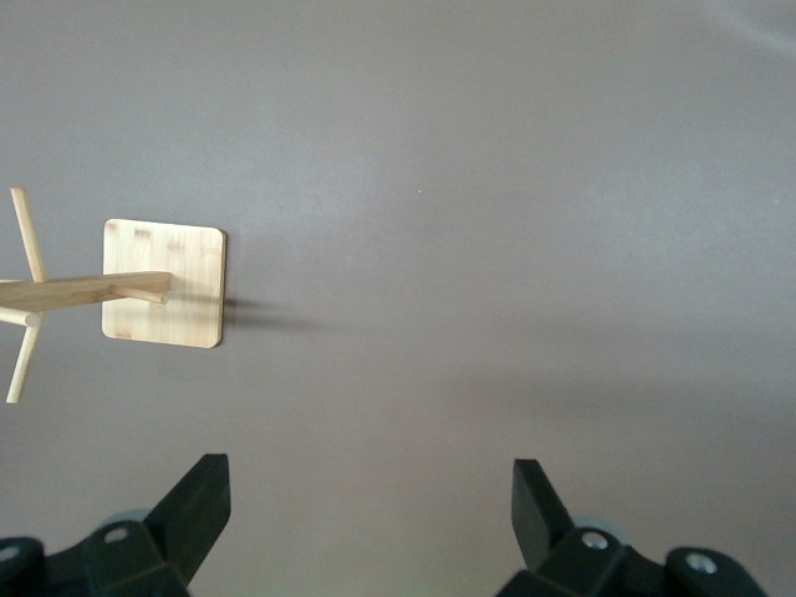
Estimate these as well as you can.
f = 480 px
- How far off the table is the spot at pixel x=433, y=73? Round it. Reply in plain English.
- It's 0 cm up.
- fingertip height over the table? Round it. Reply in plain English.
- The tips are 48 cm up.
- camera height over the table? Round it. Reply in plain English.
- It's 64 cm up.
